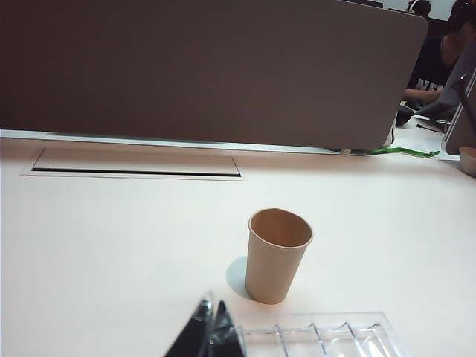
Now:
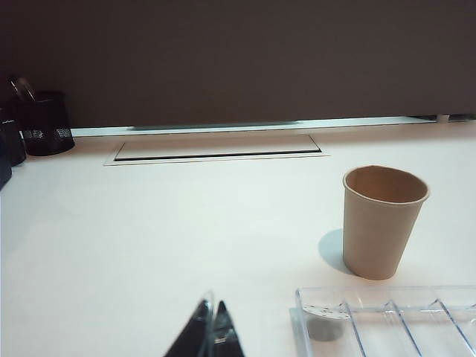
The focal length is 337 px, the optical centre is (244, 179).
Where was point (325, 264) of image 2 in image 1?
[230, 290]
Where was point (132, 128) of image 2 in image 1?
[53, 133]
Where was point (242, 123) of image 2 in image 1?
[169, 139]
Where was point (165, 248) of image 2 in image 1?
[82, 273]
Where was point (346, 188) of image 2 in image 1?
[251, 231]
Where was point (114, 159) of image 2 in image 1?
[32, 168]
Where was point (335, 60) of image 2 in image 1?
[260, 93]
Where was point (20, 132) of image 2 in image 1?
out of view
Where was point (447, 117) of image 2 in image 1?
[349, 151]
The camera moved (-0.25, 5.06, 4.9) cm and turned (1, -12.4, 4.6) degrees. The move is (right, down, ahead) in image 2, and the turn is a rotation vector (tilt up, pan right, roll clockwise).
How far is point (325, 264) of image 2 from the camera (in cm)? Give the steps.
In image 1: (230, 290)
Lens distortion: small
Without the rotation = (230, 290) rotated by (-1, 12.4, -4.6) degrees = (313, 296)
Shift in y = 296 - 264 = 32 px
Pixels from centre = 296 - 179 = 117 px
Depth = (focal length * move down - pixels from centre * move ahead) / shift = (337 * 5.06 - 117 * 4.9) / 32 = (1705.22 - 573.3) / 32 = 1131.92 / 32 = 35.4 cm
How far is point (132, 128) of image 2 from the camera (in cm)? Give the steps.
In image 1: (53, 133)
Lens distortion: small
Without the rotation = (53, 133) rotated by (-1, 12.4, -4.6) degrees = (138, 154)
Shift in y = 154 - 128 = 26 px
Pixels from centre = 154 - 179 = -25 px
Depth = (focal length * move down - pixels from centre * move ahead) / shift = (337 * 5.06 - (-25) * 4.9) / 26 = (1705.22 - (-122.5)) / 26 = 1827.72 / 26 = 70.3 cm
